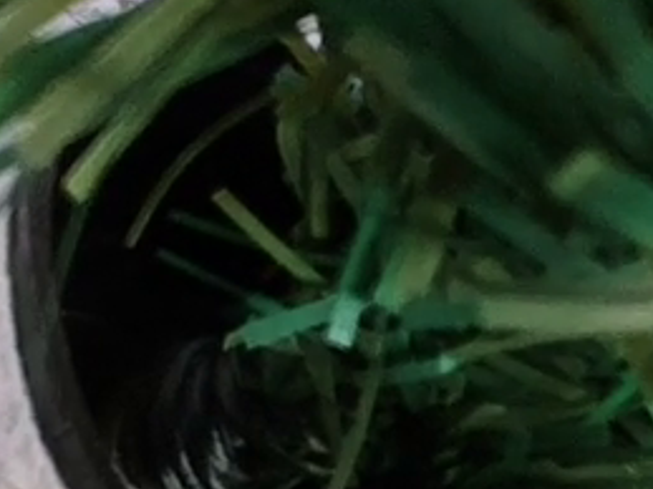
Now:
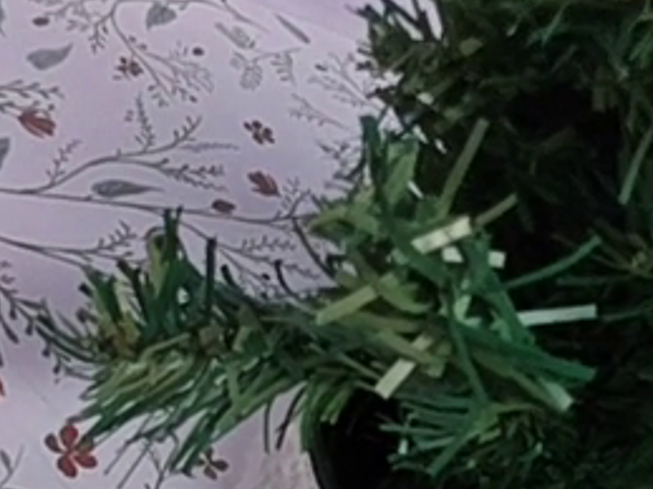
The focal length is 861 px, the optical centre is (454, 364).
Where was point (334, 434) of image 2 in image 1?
[80, 238]
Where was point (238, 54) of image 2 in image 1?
out of view
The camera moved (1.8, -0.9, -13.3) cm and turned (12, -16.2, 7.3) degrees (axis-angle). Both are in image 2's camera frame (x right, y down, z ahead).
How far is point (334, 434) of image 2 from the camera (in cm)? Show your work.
Same point in image 1: (80, 238)
Lens distortion: too large to triangulate
Depth by eye ≈ 21.3 cm
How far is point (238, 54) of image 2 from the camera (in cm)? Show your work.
Same point in image 1: out of view, so can't triangulate
Depth by eye ≈ 43.3 cm
